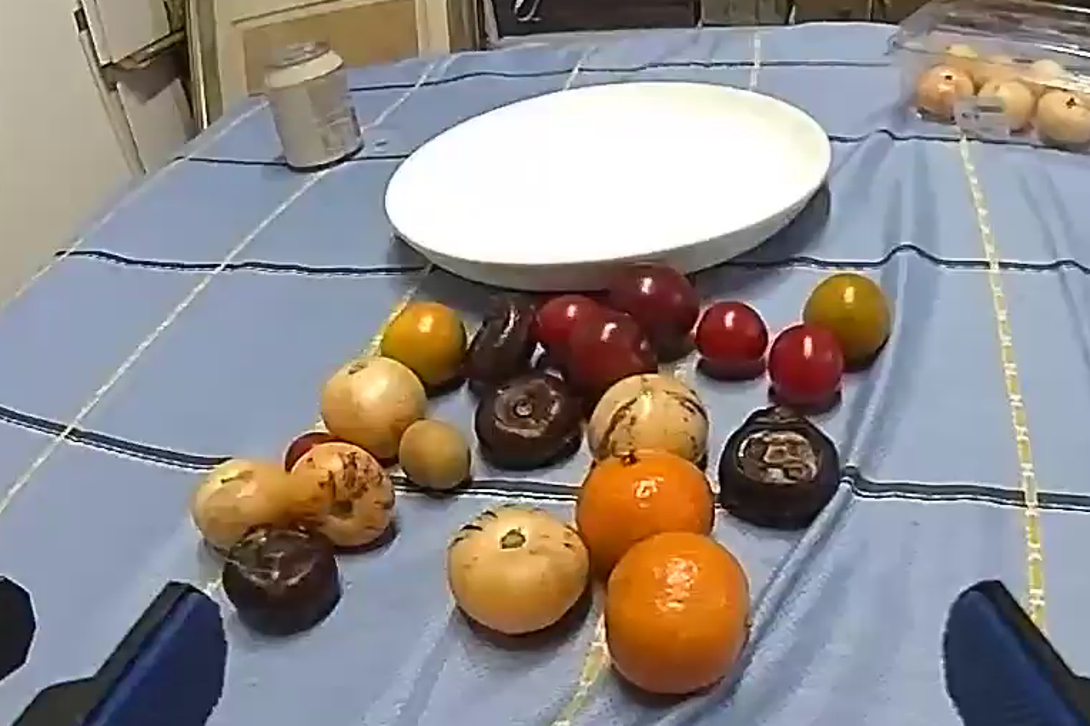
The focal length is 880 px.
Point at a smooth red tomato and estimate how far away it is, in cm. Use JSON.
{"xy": [805, 357], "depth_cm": 34.6}
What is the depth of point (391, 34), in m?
1.513
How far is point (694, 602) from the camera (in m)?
0.237
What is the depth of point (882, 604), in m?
0.270
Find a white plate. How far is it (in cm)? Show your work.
Position in the image: (551, 190)
Endpoints: (389, 219), (830, 147)
Size in pixels = √((830 − 389)² + (219 − 147)²) = 447 px
Real size ≈ 25.5 cm
Depth = focal length × real size ÷ size in pixels = 880 × 25.5 ÷ 447 = 50.2 cm
